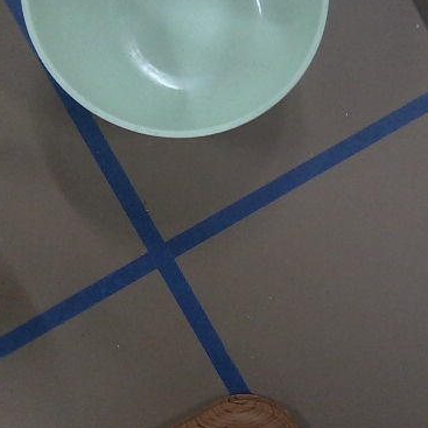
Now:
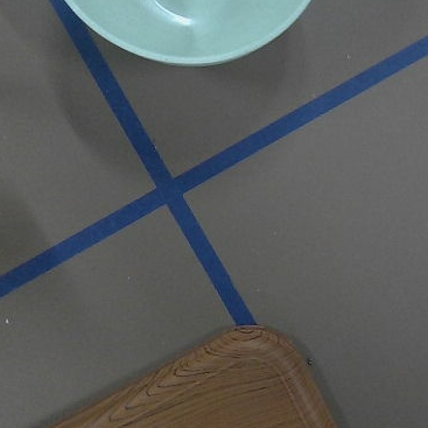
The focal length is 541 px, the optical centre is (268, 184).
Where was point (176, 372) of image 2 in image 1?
out of view
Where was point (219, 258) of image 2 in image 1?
[213, 324]
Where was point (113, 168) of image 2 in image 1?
[103, 232]
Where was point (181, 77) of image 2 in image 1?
[174, 137]
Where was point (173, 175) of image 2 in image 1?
[164, 239]
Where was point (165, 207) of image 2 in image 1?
[156, 271]
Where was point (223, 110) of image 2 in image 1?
[217, 170]
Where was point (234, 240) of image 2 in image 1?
[228, 306]
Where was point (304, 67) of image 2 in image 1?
[302, 125]
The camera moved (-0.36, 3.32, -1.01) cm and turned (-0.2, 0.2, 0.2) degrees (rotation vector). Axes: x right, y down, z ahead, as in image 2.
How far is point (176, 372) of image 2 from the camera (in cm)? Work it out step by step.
Same point in image 1: out of view, so can't triangulate
Depth ≈ 28.3 cm
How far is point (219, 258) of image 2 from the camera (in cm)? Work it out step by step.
Same point in image 1: (213, 324)
Lens distortion: small
With the camera's turn undone = (213, 324) rotated by (0.2, -0.2, -0.2) degrees = (212, 322)
Shift in y = 322 - 258 = 64 px
Pixels from centre = 322 - 184 = 138 px
Depth = (focal length · move down - pixels from centre · move ahead) / shift = (541 · 3.32 - 138 · (-1.01)) / 64 = (1796.12 - (-139.38)) / 64 = 1935.5 / 64 = 30.2 cm
